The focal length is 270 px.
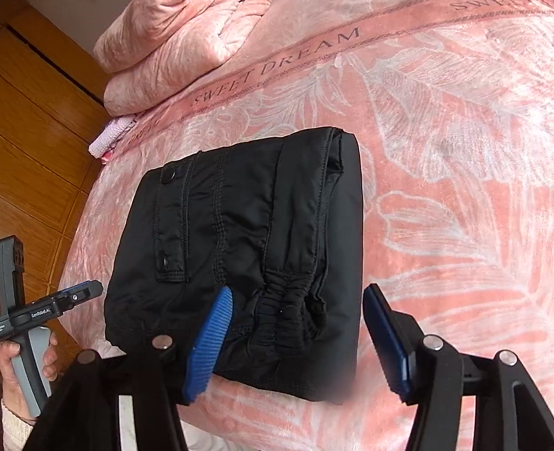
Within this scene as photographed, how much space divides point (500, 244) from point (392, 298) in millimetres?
90

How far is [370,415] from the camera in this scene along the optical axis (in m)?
0.142

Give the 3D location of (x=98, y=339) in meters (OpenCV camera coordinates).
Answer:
(-0.319, 0.199, 0.373)

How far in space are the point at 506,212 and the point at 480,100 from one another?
12.4cm

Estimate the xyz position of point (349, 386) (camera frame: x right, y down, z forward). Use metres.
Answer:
(0.048, 0.112, 0.161)

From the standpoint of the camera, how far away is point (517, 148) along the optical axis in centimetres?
15.4

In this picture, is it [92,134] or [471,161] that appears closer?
[471,161]

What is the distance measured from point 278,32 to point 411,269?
2.054 ft

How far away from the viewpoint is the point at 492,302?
0.132m

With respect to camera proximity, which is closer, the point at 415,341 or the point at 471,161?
the point at 415,341

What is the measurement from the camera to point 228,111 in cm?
44.9

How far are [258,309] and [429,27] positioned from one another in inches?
16.10

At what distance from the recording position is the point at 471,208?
166 millimetres

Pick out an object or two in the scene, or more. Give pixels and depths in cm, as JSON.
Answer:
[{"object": "gathered elastic waistband", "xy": [291, 309], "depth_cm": 15.6}, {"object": "folded pink quilt", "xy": [180, 28], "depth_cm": 59.4}]

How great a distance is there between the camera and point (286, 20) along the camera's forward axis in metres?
0.560

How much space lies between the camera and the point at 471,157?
0.179 m

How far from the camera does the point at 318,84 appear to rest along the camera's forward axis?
331 mm

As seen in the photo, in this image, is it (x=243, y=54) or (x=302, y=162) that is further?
(x=243, y=54)
